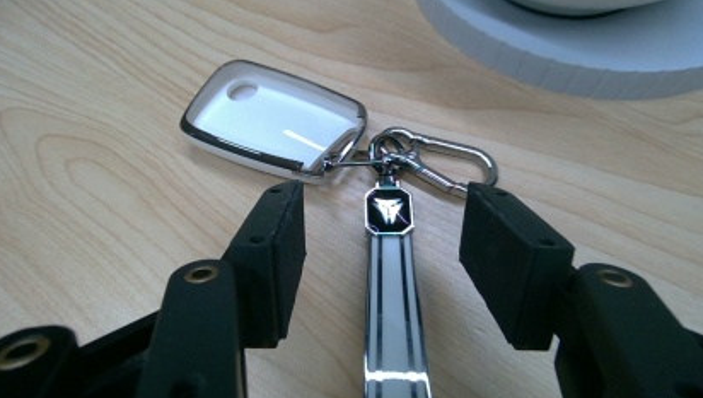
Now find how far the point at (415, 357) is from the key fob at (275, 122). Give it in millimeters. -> 97 mm
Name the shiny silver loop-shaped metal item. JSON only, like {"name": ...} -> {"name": "carabiner clip"}
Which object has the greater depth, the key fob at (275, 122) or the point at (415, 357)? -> the key fob at (275, 122)
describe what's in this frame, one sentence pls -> A black two-finger gripper is over a light wood-grain surface, with a white key fob or fob case on a keychain with a metal clip and strap, and part of a round pale object at the top right.
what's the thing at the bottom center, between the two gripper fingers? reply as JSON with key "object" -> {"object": "keychain strap"}
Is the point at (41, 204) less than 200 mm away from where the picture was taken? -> yes
